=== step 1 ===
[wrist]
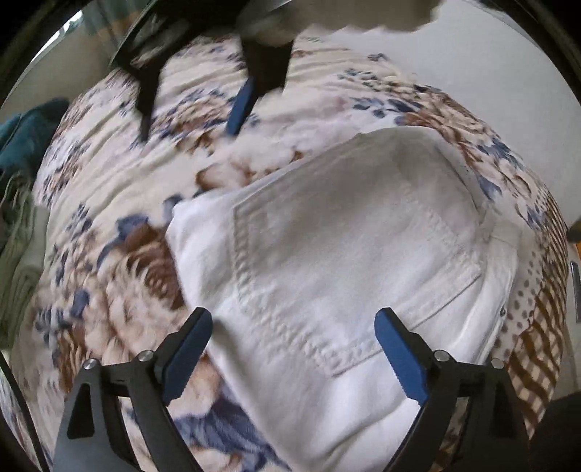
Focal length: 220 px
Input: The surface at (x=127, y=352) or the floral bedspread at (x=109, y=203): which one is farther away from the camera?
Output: floral bedspread at (x=109, y=203)
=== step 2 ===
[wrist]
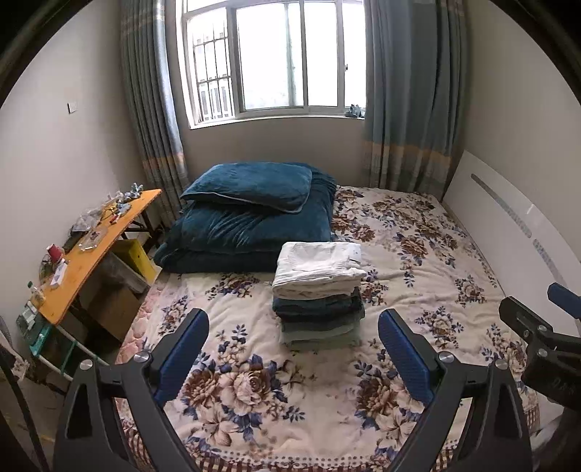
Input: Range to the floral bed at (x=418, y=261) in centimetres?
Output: 92.5
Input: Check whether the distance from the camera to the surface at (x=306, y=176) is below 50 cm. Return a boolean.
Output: False
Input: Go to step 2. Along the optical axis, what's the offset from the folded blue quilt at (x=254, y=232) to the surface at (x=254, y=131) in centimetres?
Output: 59.5
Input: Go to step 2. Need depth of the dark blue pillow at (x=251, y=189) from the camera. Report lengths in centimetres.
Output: 95.1
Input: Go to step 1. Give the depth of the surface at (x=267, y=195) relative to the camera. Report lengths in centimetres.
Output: 13.9
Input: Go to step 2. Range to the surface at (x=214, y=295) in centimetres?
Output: 83.4
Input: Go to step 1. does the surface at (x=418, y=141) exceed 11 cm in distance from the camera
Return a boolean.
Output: True
